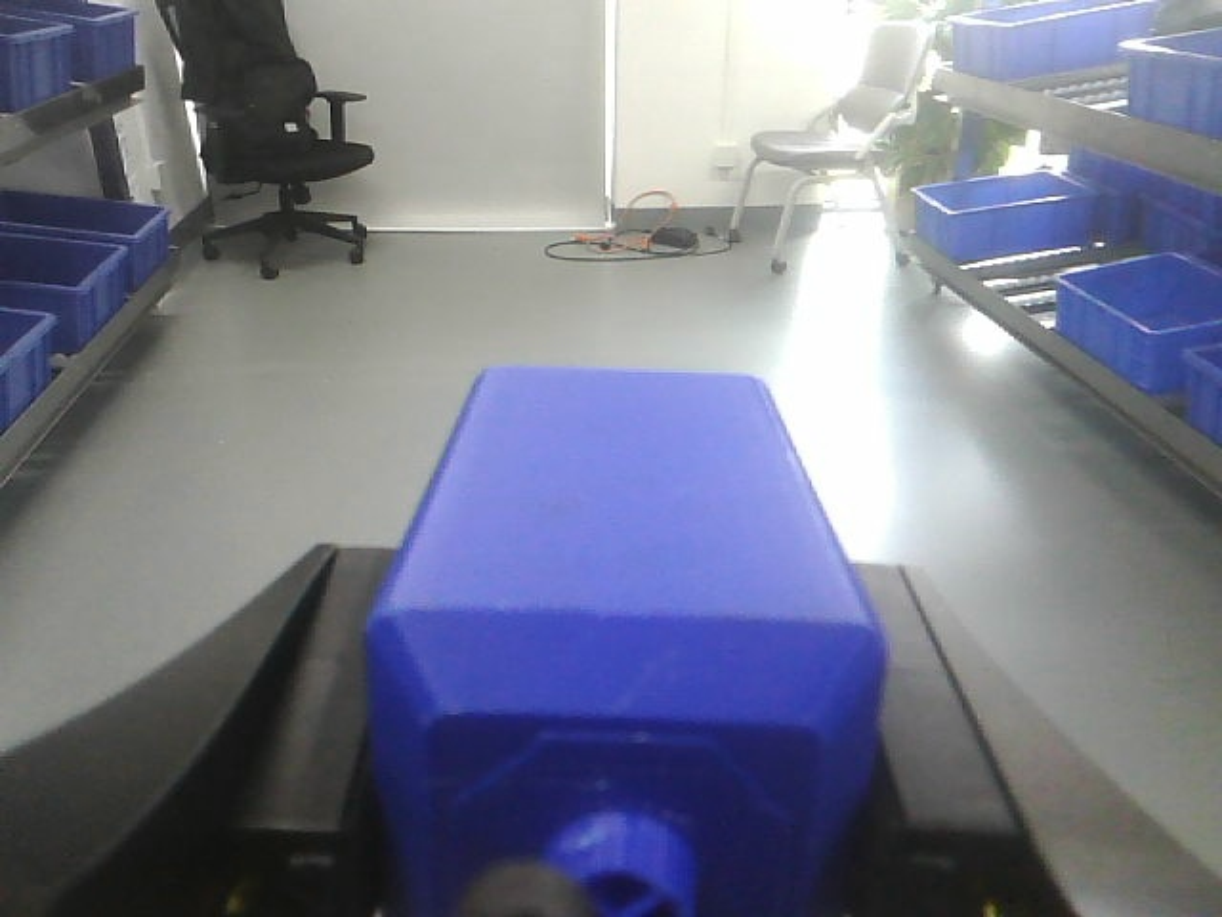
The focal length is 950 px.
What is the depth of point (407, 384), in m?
2.62
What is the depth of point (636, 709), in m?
0.07
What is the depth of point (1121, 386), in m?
2.13
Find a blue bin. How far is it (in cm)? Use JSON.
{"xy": [999, 214], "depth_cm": 287.8}
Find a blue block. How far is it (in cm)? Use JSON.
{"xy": [625, 648], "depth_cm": 7.6}
